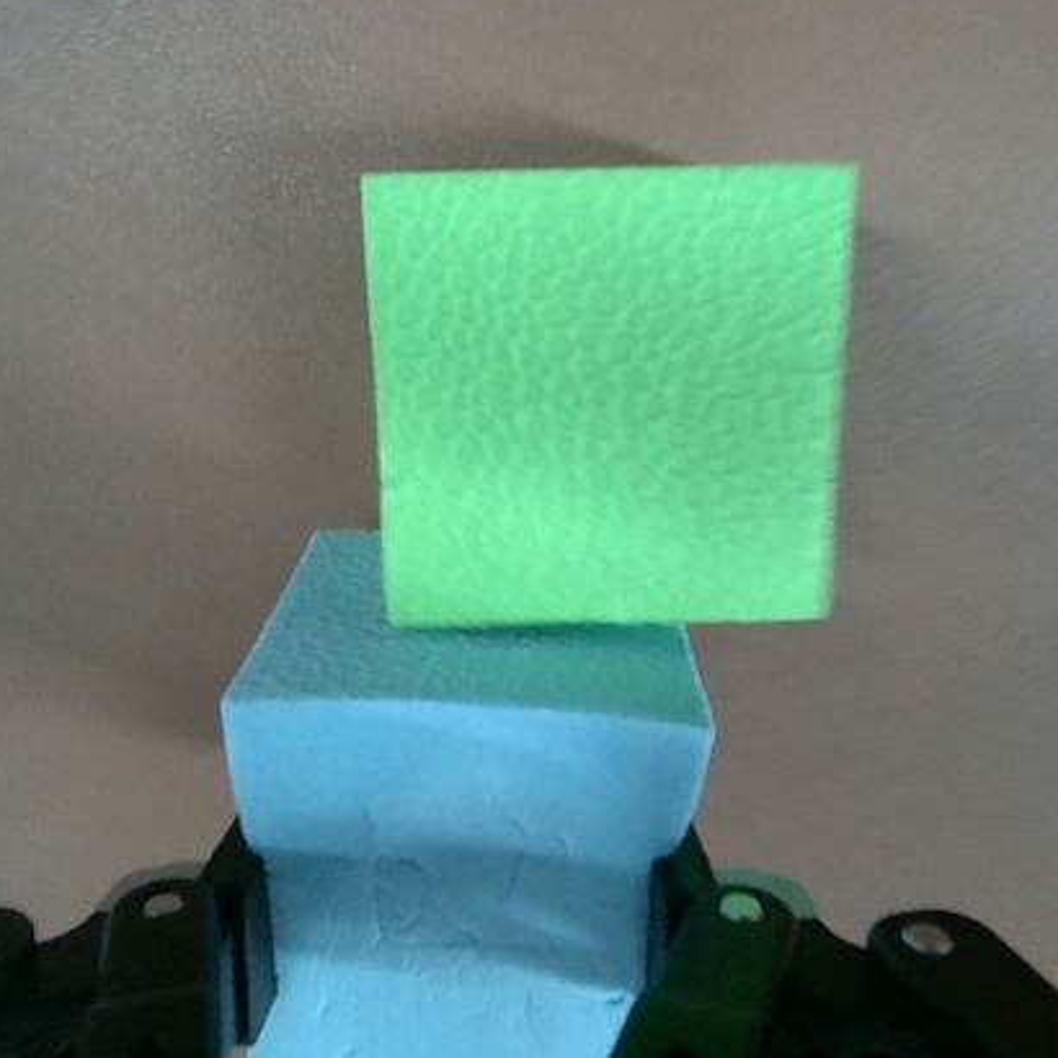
<question>Quick check: width of the bright green textured cube? I need it in inches. Number only.</question>
<answer>2.3</answer>
<question>Estimate the distance between the camera and the bright green textured cube. I need it in inches. Number only.</question>
<answer>5.0</answer>
